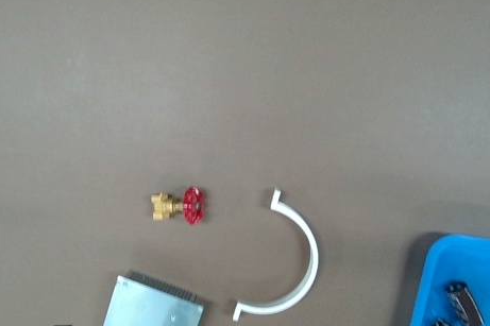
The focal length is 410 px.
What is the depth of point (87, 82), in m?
0.587
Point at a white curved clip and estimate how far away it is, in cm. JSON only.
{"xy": [294, 296], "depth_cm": 58.4}
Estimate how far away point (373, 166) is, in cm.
57.1
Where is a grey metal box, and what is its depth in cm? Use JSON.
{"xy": [152, 318], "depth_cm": 59.1}
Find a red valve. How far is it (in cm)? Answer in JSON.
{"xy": [192, 203], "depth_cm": 55.8}
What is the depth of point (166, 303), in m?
0.586
